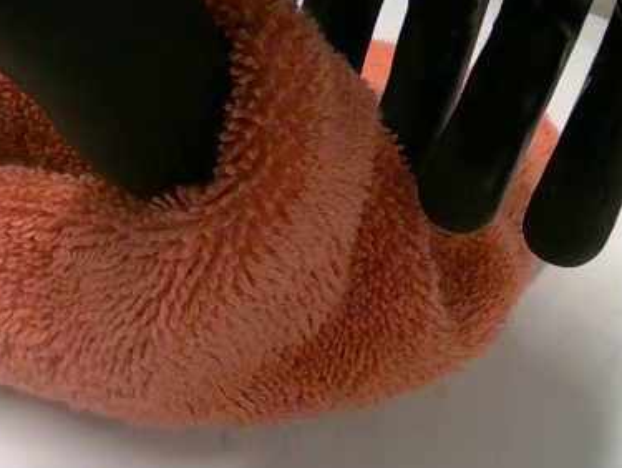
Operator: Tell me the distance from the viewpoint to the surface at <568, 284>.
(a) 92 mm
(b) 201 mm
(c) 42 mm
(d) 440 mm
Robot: b
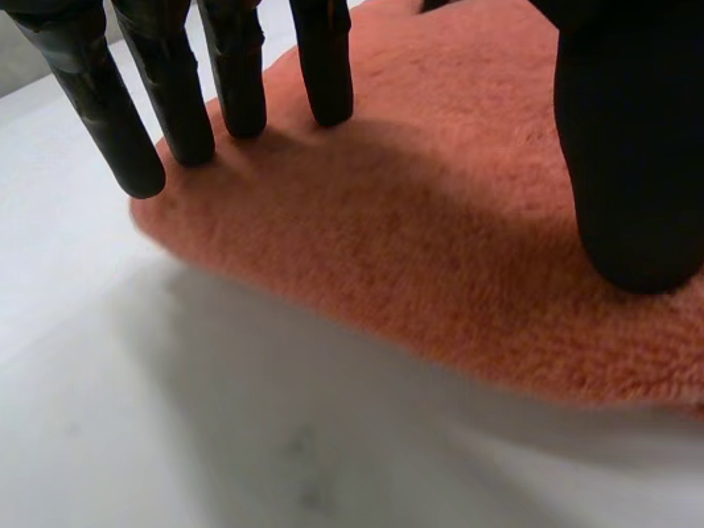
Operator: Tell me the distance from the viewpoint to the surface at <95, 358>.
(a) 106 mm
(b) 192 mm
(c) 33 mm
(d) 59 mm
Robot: b
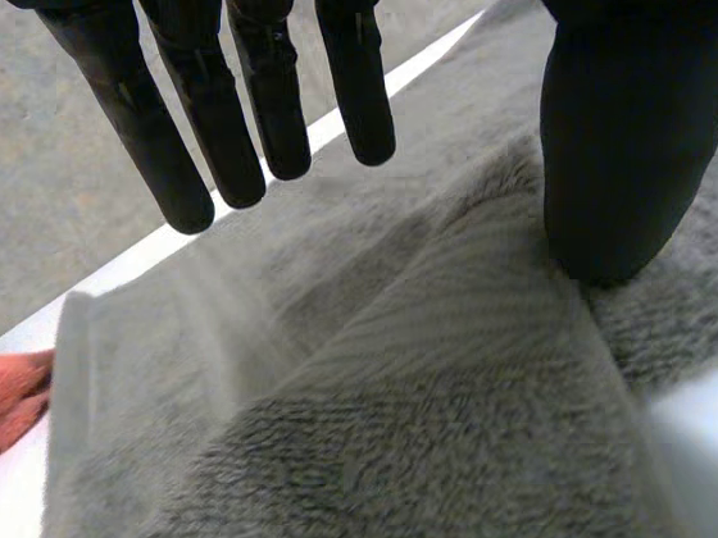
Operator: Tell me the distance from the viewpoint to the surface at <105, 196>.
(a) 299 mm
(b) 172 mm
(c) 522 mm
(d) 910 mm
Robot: c
